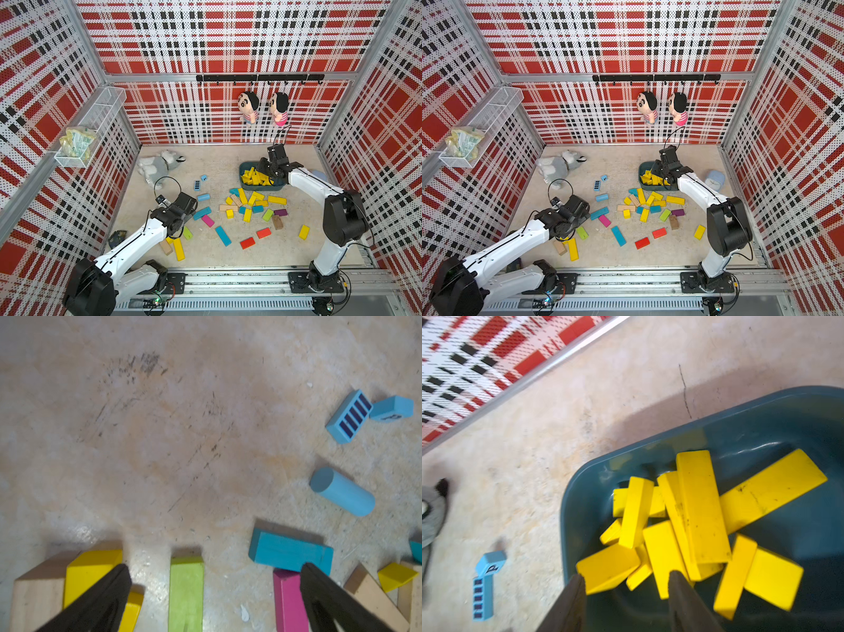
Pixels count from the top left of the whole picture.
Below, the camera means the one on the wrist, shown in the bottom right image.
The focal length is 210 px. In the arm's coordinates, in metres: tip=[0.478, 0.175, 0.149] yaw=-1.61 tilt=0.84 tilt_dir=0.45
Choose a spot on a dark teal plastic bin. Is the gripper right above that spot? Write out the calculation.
Dark teal plastic bin: at (802, 396)
Spot straight below the gripper: (678, 562)
Offset right in the image: about 0.093 m
Offset up in the image: about 0.103 m
Image right, in the arm's axes = (cos(yaw), sin(yaw)) = (cos(-1.61), sin(-1.61)) = (-0.039, -0.999)
Image up, in the arm's axes = (-sin(yaw), cos(yaw)) = (0.999, -0.039)
Move = offset right * image right + offset up * image up = 0.093 * (-0.039, -0.999) + 0.103 * (0.999, -0.039) = (0.099, -0.097) m
New position = tip + move = (0.478, 0.175) + (0.099, -0.097) = (0.577, 0.078) m
Distance to move = sqrt(0.099^2 + (-0.097)^2) = 0.139 m
Lined up (within 0.02 m)? 0.139 >= 0.02, so no
